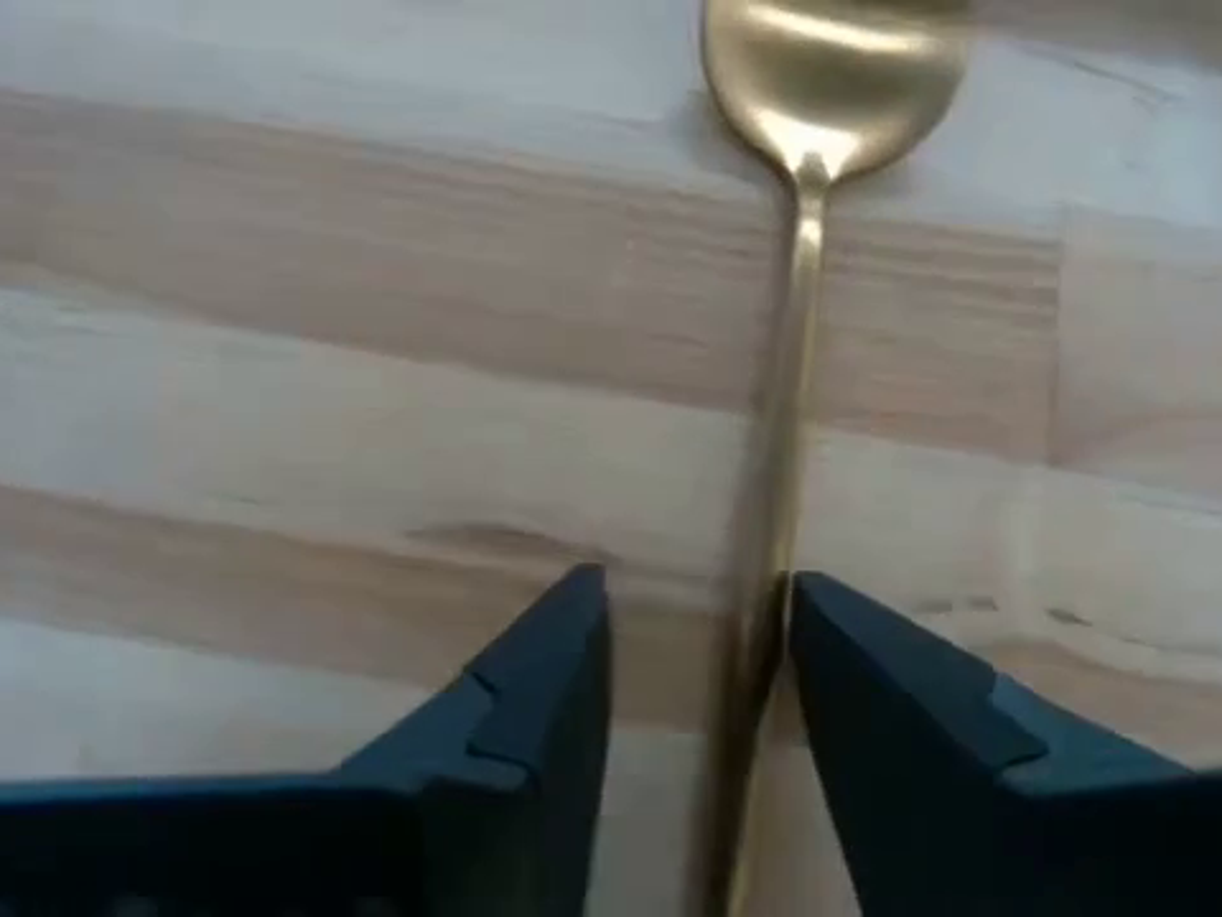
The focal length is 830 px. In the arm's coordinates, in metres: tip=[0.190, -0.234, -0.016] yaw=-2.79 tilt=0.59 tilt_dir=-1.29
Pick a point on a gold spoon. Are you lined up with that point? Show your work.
Gold spoon: pixel (833, 72)
Where the gripper would land: (720, 599)
Offset right in the image: about 0.017 m
Offset up in the image: about 0.076 m
Image right, in the arm's axes = (cos(yaw), sin(yaw)) = (cos(-2.79), sin(-2.79)) = (-0.939, -0.344)
Image up, in the arm's axes = (-sin(yaw), cos(yaw)) = (0.344, -0.939)
Move = offset right * image right + offset up * image up = 0.017 * (-0.939, -0.344) + 0.076 * (0.344, -0.939) = (0.010, -0.077) m
Goal = tip + move = (0.190, -0.234) + (0.010, -0.077) = (0.200, -0.311) m
Distance to move = sqrt(0.010^2 + (-0.077)^2) = 0.078 m
Lined up (within 0.02 m)? 0.078 >= 0.02, so no
